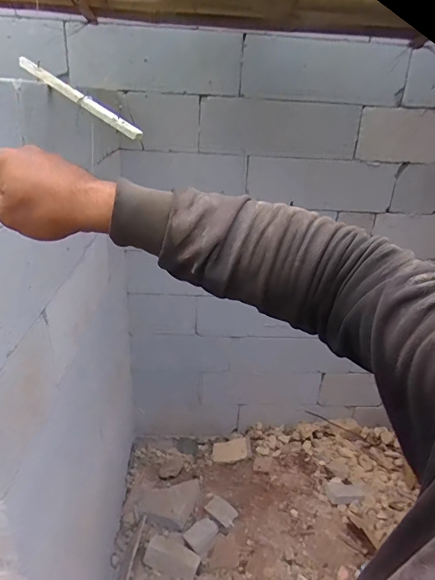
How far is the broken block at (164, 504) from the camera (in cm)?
176.9
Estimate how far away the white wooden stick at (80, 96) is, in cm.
75.3
